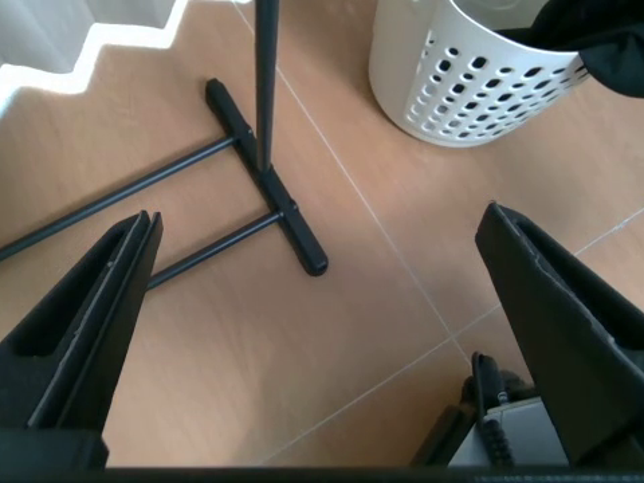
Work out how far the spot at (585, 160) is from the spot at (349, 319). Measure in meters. about 0.558 meters
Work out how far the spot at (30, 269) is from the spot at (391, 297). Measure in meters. about 0.606 meters
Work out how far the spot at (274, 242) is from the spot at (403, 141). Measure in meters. about 0.310 meters
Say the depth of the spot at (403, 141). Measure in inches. about 33.0 inches
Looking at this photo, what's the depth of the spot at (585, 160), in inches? about 34.8 inches
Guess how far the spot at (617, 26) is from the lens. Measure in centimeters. about 55.1 centimeters
